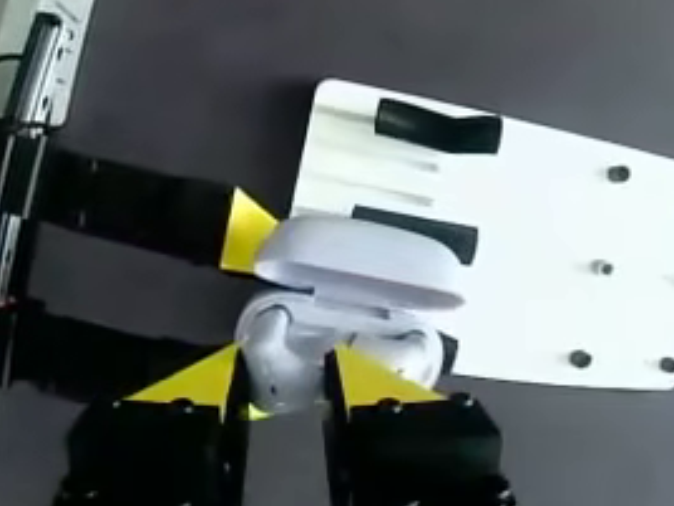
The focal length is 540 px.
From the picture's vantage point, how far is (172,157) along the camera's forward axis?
30.6cm

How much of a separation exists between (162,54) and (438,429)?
0.291 meters

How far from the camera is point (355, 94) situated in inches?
11.77

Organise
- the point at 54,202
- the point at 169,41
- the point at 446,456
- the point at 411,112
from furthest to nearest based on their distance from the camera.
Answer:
the point at 169,41
the point at 411,112
the point at 54,202
the point at 446,456

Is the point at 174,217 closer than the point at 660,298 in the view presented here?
Yes

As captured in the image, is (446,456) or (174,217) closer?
(446,456)

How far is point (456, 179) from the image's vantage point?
306mm

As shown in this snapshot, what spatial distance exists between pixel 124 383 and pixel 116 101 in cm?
23.0

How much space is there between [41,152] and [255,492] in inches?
11.12

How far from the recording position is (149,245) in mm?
126

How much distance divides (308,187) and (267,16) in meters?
0.109

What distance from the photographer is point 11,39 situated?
0.296 meters

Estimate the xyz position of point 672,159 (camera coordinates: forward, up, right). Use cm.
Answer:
(31.6, 5.5, 23.7)

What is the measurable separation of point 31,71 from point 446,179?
237 mm

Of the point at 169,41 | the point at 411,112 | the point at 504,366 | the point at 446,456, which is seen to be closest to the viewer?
the point at 446,456

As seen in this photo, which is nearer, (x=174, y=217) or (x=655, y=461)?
(x=174, y=217)

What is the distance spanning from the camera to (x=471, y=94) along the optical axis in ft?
1.012

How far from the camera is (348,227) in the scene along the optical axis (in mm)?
111

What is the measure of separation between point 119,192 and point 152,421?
0.066 metres

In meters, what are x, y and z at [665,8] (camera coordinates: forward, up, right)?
(0.308, 0.166, 0.247)

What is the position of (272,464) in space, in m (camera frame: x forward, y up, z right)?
(0.326, -0.139, -0.039)

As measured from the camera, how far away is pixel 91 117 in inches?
11.88

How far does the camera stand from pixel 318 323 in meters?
0.113
